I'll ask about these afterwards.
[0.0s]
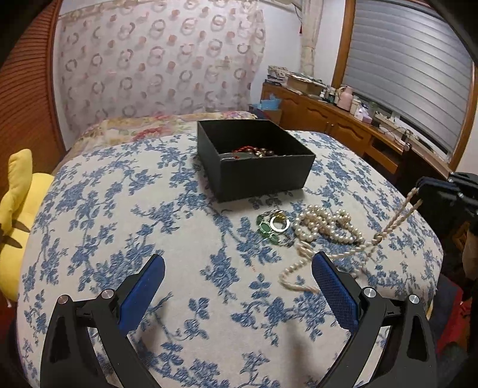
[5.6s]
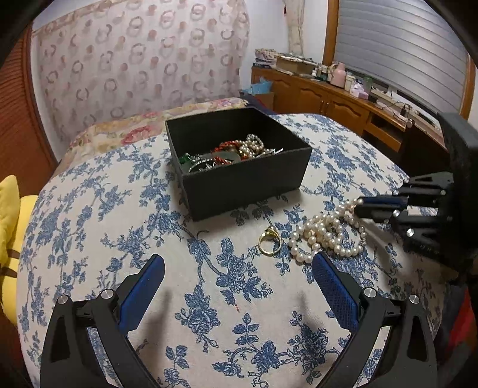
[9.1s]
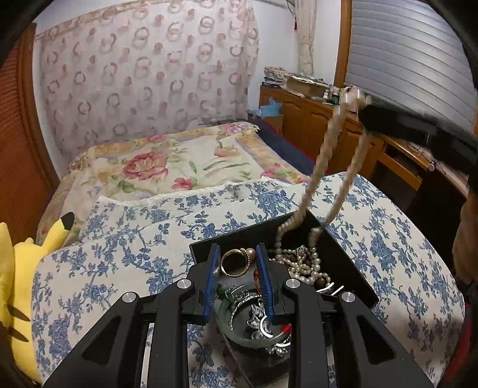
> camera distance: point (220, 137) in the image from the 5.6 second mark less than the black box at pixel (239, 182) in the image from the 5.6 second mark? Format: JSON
{"answer": false}
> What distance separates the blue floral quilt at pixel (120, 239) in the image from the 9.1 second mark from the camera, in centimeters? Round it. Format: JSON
{"answer_cm": 21}
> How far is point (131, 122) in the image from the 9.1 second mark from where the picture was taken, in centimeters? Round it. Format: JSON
{"answer_cm": 148}
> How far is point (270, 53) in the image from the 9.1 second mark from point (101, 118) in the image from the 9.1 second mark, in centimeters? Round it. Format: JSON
{"answer_cm": 197}
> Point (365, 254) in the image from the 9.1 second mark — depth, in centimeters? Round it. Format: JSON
{"answer_cm": 21}
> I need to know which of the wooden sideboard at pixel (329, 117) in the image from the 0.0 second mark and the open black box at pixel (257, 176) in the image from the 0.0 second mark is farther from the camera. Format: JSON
{"answer": "wooden sideboard"}
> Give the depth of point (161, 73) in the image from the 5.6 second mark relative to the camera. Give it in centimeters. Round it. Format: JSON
{"answer_cm": 141}
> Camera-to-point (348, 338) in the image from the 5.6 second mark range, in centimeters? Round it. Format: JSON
{"answer_cm": 10}
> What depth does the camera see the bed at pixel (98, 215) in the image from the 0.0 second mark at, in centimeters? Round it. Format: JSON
{"answer_cm": 17}
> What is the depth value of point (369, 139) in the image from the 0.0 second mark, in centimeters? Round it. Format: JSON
{"answer_cm": 104}
